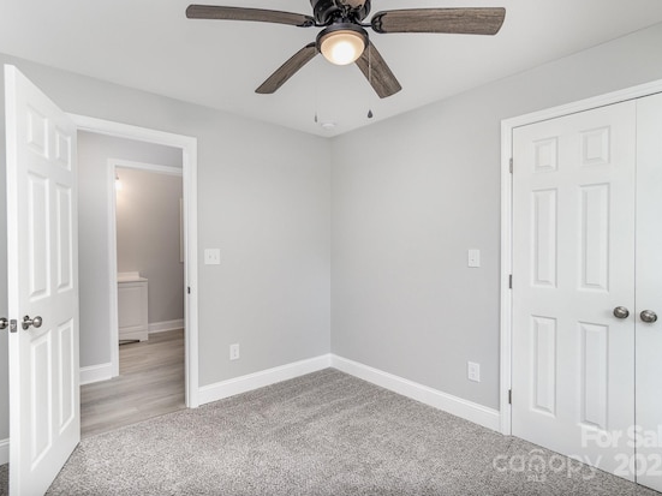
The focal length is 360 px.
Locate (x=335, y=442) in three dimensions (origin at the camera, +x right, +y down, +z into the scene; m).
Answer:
(0.03, 1.26, 2.32)

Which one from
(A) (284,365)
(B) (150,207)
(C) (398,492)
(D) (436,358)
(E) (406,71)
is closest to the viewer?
(C) (398,492)

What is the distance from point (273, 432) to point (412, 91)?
2574mm

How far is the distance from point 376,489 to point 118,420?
6.29 ft

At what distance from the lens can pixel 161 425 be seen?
2497mm

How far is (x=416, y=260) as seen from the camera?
2.97m

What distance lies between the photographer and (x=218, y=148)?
2.96 m

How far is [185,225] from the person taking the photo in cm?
281

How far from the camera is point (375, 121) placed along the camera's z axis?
3.24 metres

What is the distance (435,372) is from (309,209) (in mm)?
1885

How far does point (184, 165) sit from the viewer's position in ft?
9.25

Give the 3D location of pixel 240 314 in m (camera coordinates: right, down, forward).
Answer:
(-0.79, 0.58, 3.11)

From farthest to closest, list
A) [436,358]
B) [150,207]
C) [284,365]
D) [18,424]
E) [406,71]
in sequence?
[150,207] > [284,365] > [436,358] > [406,71] > [18,424]

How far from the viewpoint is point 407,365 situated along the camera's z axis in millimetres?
3048

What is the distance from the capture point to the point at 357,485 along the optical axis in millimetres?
1912

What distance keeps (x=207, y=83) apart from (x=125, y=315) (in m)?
3.33

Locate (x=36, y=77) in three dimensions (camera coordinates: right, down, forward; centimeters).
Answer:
(-182, -105, 216)

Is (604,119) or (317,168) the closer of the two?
(604,119)

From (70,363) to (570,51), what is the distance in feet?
11.3

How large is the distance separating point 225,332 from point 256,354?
395 mm

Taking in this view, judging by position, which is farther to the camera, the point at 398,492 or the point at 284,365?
the point at 284,365

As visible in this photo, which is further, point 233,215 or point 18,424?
point 233,215

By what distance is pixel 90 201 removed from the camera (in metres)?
3.30
